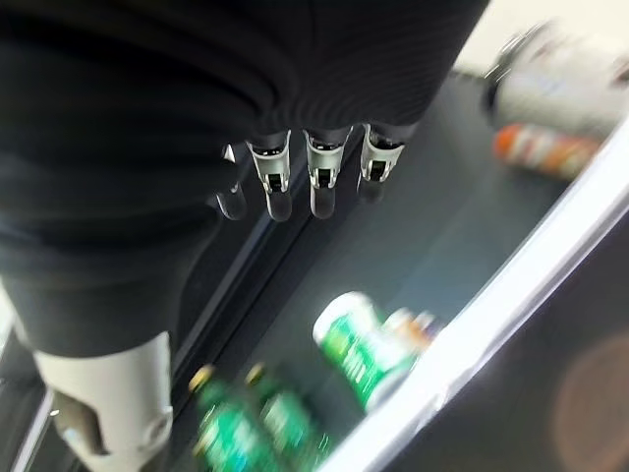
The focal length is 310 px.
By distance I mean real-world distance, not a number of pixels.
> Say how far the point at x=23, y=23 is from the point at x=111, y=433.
7.7 cm
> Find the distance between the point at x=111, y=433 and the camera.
7.1 cm
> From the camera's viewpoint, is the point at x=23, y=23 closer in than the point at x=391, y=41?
yes
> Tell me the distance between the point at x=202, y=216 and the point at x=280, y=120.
2.8 cm
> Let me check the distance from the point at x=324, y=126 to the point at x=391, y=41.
2.2 cm
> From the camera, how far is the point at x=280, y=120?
7.0 cm
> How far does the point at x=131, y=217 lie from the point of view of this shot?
5.5 cm
